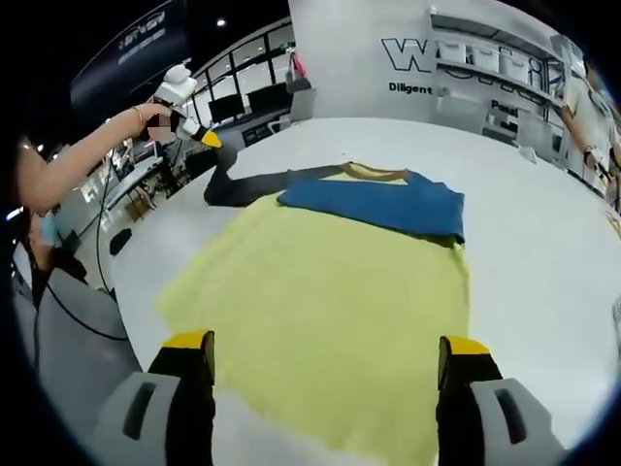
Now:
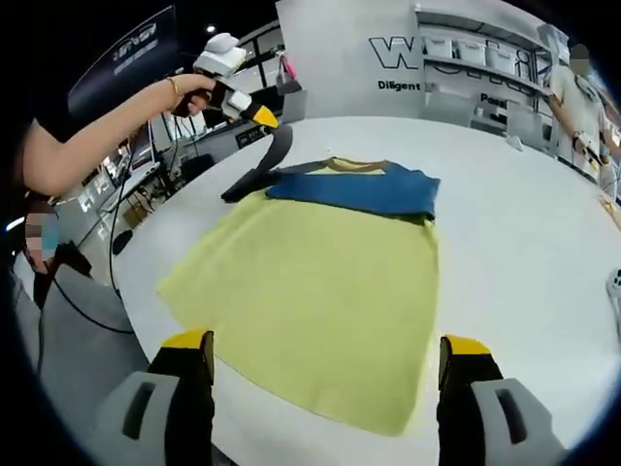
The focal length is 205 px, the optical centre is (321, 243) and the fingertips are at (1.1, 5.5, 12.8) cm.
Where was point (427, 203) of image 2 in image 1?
[455, 223]
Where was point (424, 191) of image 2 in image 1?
[451, 209]
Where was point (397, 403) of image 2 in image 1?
[425, 435]
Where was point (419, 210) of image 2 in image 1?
[448, 231]
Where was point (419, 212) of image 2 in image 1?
[448, 233]
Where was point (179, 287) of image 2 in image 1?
[180, 300]
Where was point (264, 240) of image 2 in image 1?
[274, 250]
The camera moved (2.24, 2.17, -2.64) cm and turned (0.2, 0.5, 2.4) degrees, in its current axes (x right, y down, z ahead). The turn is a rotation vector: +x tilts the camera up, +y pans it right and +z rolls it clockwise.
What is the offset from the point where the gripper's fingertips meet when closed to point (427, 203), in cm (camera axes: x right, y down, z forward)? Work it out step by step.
Same point in image 1: (455, 223)
Lens distortion: too large to triangulate
Estimated depth ≈ 25.8 cm
Right of the camera ≈ 14.9 cm
Down from the camera ≈ -5.6 cm
From the fingertips = (right, down, depth) − fingertips = (14.9, -5.6, 25.8) − (1.1, 5.5, 12.8) = (13.8, -11.1, 13.0) cm
If I closed now, would that point be between the fingertips? no
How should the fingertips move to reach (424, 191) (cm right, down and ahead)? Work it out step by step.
Same point in image 1: (451, 209)
Lens distortion: too large to triangulate
Estimated depth ≈ 28.7 cm
Right of the camera ≈ 16.2 cm
Down from the camera ≈ -8.1 cm
From the fingertips = (right, down, depth) − fingertips = (16.2, -8.1, 28.7) − (1.1, 5.5, 12.8) = (15.1, -13.6, 15.9) cm
If I closed now, would that point be between the fingertips? no
